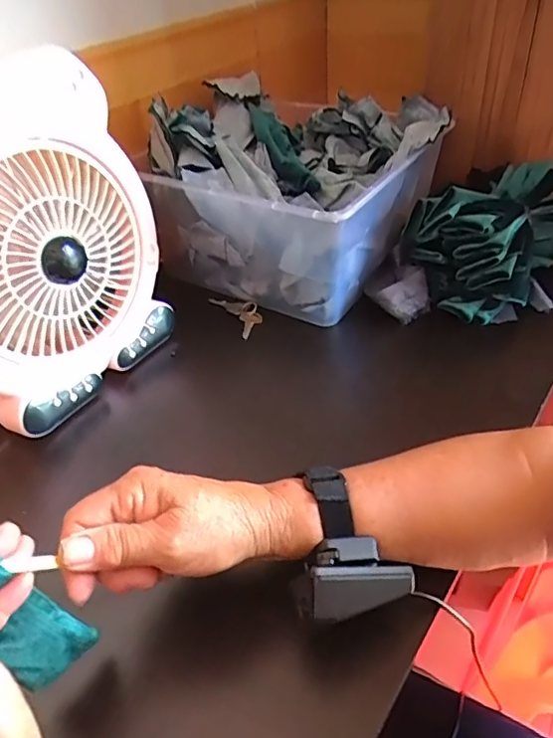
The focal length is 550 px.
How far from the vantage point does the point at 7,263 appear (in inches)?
16.88

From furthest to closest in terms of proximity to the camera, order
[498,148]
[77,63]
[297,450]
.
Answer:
[498,148] > [297,450] > [77,63]

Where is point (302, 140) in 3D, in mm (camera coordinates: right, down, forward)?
(33, -286, 691)

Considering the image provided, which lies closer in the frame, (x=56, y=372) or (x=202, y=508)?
(x=202, y=508)

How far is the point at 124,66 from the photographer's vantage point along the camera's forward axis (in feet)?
2.034

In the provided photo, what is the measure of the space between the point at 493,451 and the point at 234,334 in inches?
12.72

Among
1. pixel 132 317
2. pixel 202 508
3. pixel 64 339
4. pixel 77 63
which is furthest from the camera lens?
pixel 132 317

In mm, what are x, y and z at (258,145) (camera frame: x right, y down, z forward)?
(-20, -249, 613)

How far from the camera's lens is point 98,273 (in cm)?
50.4

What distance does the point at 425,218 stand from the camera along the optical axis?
1.874ft

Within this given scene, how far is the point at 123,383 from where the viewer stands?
0.572m

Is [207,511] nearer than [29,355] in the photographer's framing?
Yes

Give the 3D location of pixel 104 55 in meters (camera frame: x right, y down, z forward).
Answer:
(-0.188, -0.345, 0.605)

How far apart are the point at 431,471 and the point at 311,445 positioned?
0.263 meters

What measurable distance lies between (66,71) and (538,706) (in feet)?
2.616

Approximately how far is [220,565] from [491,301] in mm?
412

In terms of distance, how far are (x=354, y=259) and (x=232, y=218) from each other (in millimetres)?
134

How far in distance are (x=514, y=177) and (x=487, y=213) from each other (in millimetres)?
115

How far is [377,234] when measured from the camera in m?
0.596

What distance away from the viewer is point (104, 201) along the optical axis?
49.4 cm

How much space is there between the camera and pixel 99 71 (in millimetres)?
619

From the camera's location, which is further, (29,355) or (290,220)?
(290,220)

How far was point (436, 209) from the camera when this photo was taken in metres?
0.557
